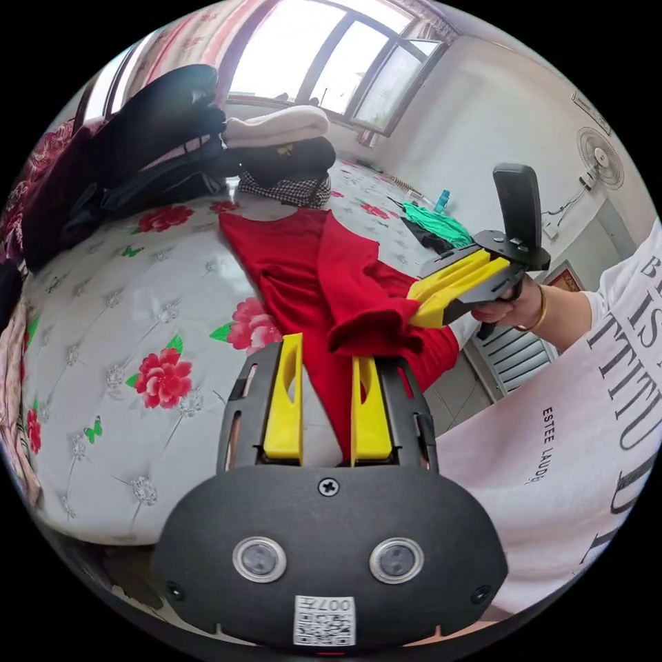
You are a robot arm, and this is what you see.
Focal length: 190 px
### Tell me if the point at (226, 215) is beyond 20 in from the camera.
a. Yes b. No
b. No

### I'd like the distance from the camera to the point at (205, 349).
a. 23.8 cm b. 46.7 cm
a. 23.8 cm

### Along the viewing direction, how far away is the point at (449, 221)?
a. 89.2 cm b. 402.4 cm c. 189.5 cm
a. 89.2 cm

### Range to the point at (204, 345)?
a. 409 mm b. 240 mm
b. 240 mm

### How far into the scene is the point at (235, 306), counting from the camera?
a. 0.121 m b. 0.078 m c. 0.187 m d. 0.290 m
d. 0.290 m

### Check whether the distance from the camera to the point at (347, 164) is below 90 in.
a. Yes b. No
a. Yes

